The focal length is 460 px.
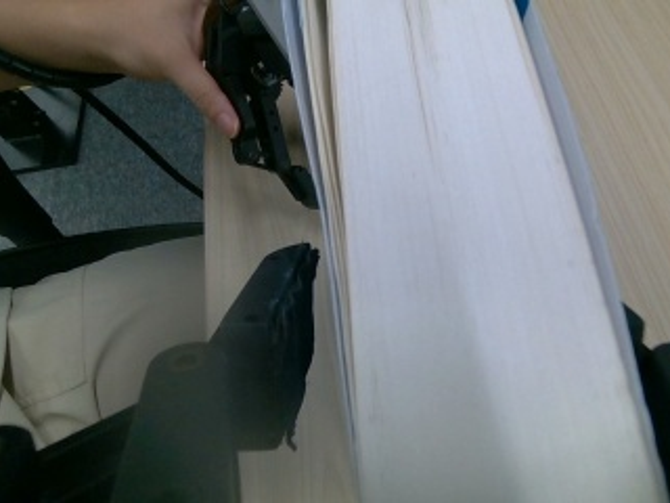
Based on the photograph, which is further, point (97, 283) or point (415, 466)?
point (97, 283)

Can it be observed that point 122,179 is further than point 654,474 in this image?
Yes

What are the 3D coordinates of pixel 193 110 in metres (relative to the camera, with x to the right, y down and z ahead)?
(-0.403, -0.408, 1.348)

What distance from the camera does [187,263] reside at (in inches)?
17.18

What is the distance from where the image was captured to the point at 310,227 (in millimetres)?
345

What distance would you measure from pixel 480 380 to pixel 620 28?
1.497 ft

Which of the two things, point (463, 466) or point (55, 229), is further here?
point (55, 229)

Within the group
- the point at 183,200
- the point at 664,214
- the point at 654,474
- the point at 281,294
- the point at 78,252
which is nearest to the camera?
the point at 654,474

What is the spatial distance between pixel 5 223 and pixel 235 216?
361mm

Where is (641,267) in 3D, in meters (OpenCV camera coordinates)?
(0.209, 0.011, 0.292)

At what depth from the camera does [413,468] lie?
6.0 centimetres

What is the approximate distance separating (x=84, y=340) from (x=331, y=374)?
22.5 cm

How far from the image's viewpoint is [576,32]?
391 millimetres

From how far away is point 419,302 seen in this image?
0.223 ft

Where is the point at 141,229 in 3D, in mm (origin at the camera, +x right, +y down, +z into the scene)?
(-221, -25, 543)

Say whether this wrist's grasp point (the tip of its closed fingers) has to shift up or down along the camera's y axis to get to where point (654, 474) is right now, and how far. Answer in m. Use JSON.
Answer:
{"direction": "down", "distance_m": 0.023}

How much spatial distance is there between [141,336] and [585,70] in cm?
44.0

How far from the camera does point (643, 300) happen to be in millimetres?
283

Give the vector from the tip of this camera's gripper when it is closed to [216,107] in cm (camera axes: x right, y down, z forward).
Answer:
(-8.8, -9.1, 16.5)

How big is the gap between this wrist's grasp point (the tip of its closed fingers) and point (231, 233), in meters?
0.258

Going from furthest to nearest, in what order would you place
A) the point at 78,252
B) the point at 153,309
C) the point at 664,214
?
1. the point at 78,252
2. the point at 153,309
3. the point at 664,214

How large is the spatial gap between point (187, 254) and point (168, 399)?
39.9 cm

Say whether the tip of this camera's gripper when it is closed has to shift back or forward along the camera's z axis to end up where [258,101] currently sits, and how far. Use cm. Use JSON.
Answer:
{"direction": "forward", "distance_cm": 17.5}

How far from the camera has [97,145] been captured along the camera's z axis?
1.348 meters

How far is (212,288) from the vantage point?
0.333 meters

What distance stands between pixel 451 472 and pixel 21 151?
5.268 feet

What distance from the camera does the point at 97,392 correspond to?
386mm
